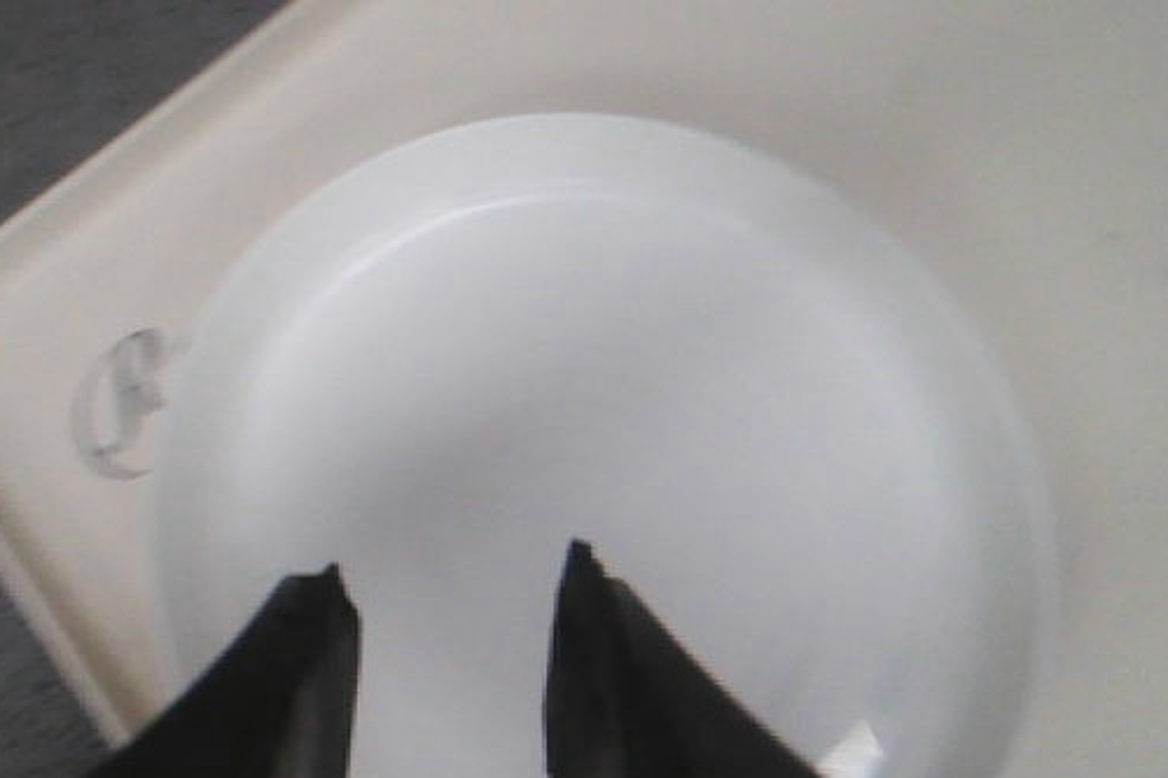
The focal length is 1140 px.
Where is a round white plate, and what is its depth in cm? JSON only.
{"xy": [533, 332], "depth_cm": 26.6}
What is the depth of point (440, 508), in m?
0.259
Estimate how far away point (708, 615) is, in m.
0.246
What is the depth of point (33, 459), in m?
0.274
